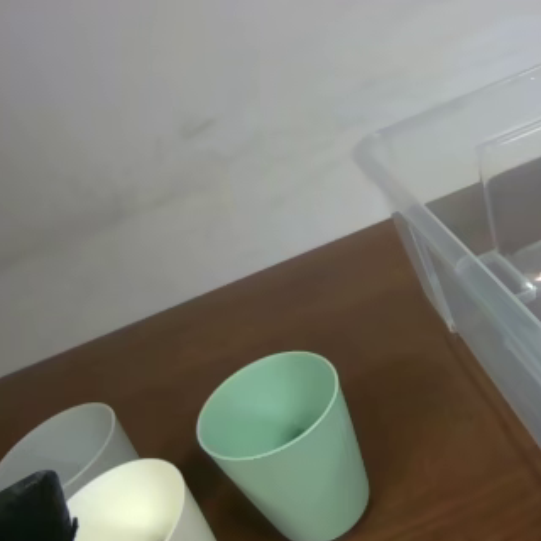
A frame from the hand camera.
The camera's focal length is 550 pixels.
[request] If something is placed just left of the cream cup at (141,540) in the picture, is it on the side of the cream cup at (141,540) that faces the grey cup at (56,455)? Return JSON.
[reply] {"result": "yes"}
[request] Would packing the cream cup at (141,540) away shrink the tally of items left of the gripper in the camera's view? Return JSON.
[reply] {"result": "yes"}
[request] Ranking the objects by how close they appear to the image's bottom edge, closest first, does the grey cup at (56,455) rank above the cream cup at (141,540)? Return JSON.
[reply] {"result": "no"}
